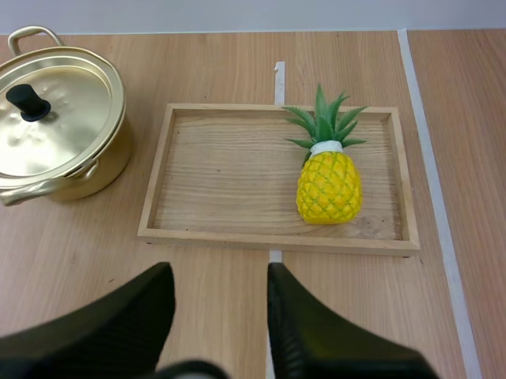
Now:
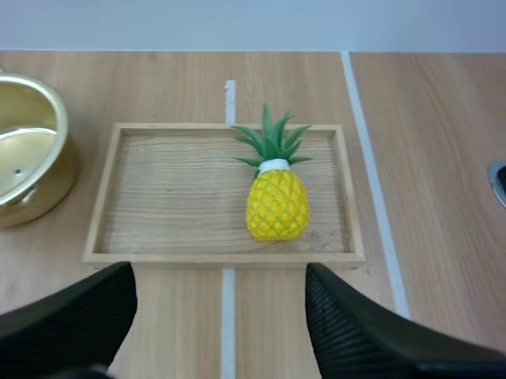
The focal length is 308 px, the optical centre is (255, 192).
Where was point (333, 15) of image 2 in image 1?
out of view
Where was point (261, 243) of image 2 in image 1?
[309, 226]
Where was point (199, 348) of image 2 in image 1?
[246, 325]
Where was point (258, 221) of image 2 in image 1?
[309, 203]
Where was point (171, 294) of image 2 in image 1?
[219, 272]
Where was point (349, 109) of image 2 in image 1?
[406, 91]
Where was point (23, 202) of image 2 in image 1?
[86, 177]
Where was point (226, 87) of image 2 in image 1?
[276, 68]
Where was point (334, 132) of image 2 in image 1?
[389, 115]
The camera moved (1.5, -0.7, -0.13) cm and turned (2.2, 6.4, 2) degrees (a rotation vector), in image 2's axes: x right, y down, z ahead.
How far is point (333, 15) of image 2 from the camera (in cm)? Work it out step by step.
Same point in image 1: out of view, so can't triangulate
Depth ≈ 39.1 cm
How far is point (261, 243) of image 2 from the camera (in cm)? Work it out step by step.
Same point in image 1: (309, 226)
Lens distortion: small
With the camera's turn undone = (309, 226) rotated by (-2.2, -6.4, -2) degrees = (276, 236)
Parallax in x = 276 − 261 = 15 px
Pixels from centre = 276 − 255 = 21 px
Depth = (focal length × move right − pixels from centre × move ahead) / parallax = (308 × 1.5 − 21 × (-0.13)) / 15 = (462 − (-2.73)) / 15 = 464.73 / 15 = 31.0 cm
